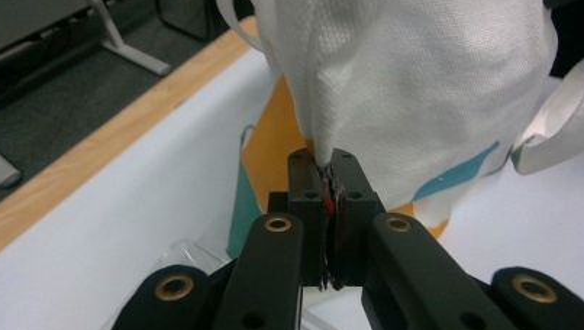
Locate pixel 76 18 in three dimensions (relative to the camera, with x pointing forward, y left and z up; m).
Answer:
(1.801, 1.252, 0.853)

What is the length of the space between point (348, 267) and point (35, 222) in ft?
1.240

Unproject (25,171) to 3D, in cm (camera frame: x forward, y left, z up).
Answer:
(116.7, 100.4, -2.5)

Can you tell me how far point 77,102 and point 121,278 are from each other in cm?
144.6

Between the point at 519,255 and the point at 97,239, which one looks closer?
the point at 519,255

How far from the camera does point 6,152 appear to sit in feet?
4.041

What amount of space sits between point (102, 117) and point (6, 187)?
414 millimetres

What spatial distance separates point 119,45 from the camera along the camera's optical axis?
5.188 ft

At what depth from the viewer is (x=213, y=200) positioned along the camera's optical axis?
313 millimetres

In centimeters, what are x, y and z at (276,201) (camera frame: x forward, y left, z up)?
(9.1, 0.5, -1.1)

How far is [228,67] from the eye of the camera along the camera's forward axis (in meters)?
0.481

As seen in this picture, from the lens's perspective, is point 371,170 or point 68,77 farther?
point 68,77

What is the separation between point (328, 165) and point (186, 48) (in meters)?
1.728

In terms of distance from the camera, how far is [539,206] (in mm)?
289

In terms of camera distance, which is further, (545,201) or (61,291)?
(545,201)

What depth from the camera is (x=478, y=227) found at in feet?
0.915

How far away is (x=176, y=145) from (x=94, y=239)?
4.98 inches

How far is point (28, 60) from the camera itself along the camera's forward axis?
1.603 metres

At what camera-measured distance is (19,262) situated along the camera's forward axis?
0.281m

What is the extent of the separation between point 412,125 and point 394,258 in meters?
0.111

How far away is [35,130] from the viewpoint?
4.264 feet

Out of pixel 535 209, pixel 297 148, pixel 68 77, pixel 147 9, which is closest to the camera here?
pixel 297 148

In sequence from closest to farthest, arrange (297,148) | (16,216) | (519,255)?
(297,148), (519,255), (16,216)
